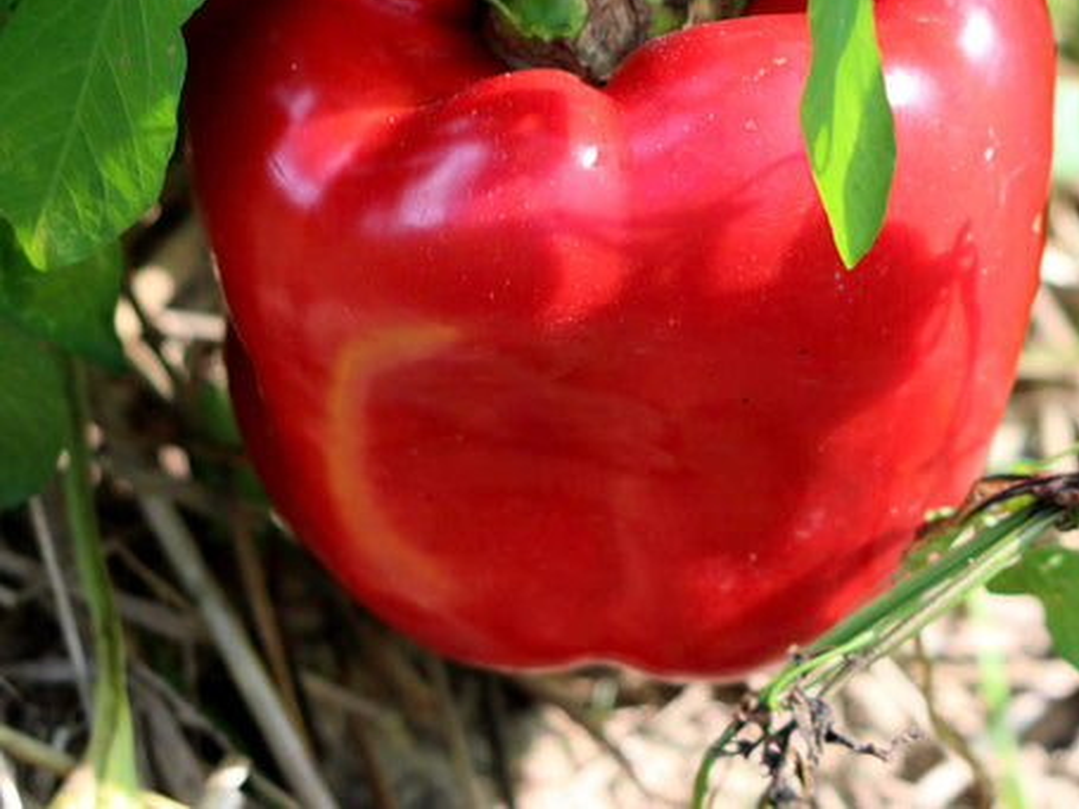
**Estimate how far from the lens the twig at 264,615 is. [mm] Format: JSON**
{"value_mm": 316}

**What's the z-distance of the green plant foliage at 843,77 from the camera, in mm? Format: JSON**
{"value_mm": 218}

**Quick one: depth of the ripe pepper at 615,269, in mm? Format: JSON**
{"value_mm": 256}

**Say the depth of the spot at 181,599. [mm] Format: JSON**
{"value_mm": 317}

